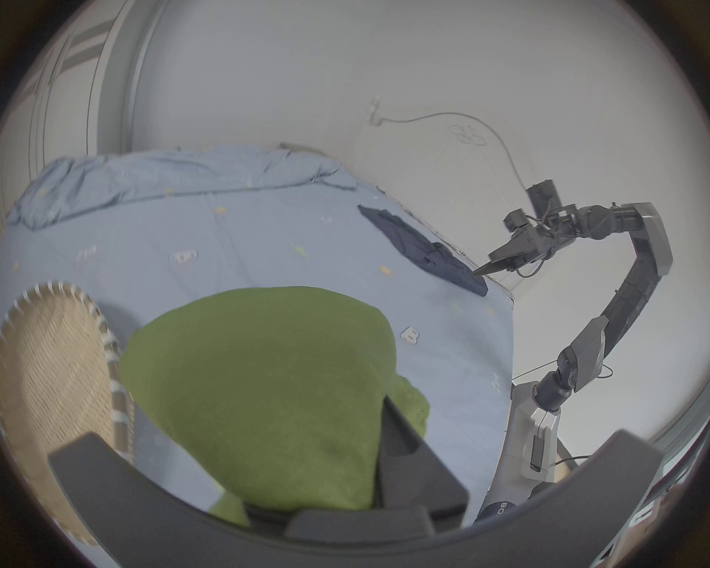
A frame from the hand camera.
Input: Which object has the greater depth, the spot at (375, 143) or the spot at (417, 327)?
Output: spot at (375, 143)
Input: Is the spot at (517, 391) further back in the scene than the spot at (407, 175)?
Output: Nope
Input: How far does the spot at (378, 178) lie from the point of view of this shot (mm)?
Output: 1175
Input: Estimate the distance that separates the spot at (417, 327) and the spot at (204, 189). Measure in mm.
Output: 672
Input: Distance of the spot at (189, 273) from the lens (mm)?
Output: 254
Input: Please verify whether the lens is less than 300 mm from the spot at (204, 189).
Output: Nope
